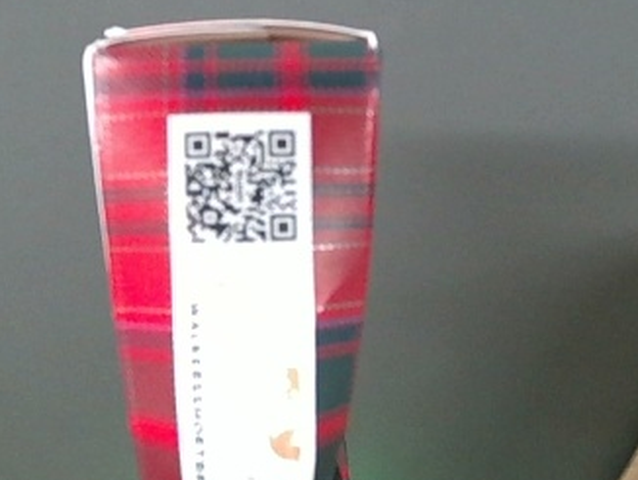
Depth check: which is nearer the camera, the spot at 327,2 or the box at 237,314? The box at 237,314
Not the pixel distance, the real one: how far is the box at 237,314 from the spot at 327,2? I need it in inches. 20.4 inches
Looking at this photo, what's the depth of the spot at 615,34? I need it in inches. 22.8 inches
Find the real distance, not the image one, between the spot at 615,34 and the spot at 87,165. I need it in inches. 17.4 inches
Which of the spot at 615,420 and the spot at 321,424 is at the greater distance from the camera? The spot at 615,420
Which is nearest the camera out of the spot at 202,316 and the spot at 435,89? The spot at 202,316
